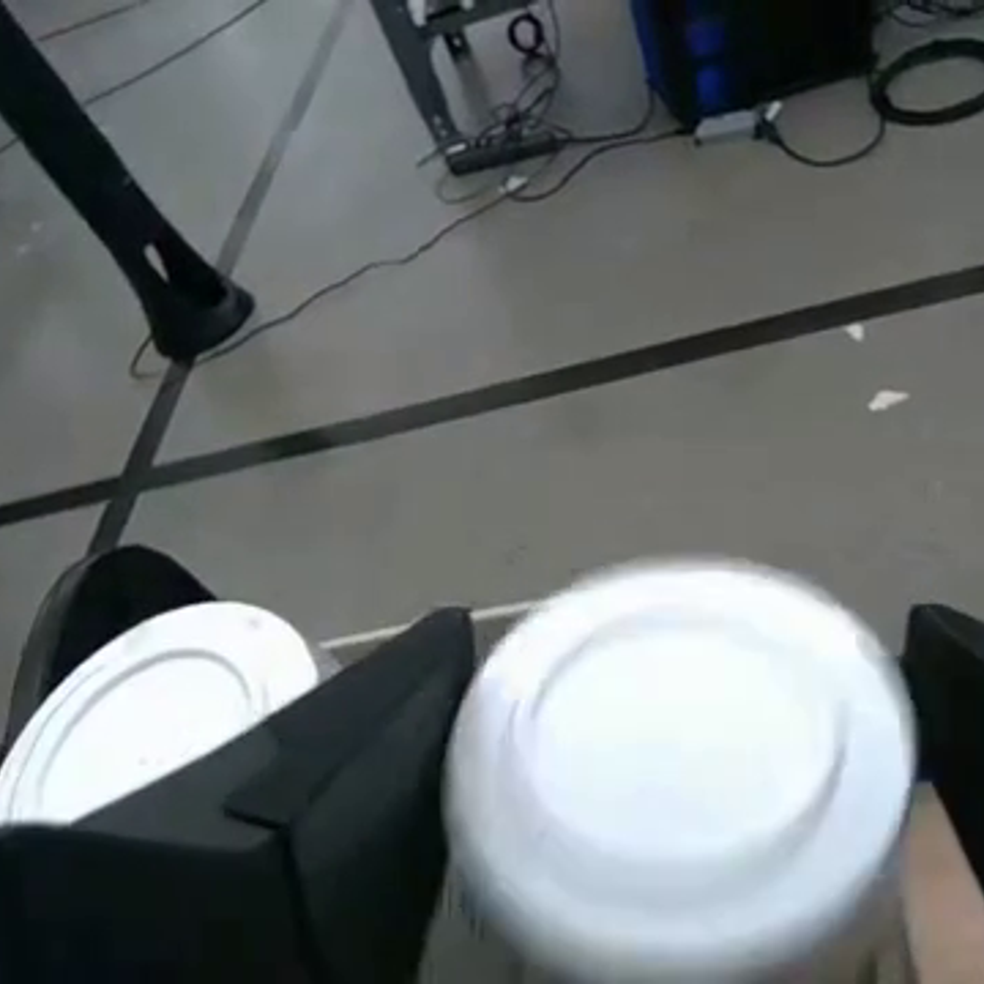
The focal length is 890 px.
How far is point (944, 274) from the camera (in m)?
1.506
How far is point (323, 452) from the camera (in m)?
1.684
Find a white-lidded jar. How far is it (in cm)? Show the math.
Position in the image: (676, 739)
Endpoints: (449, 772), (914, 772)
Size in the image = 914 - 449 = 465 px
Real size ≈ 4.7 cm
Distance = focal length · real size / size in the image = 890 · 4.7 / 465 = 9.0 cm
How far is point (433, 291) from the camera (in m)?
1.934
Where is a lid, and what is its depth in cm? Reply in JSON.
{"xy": [512, 821], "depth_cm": 8.7}
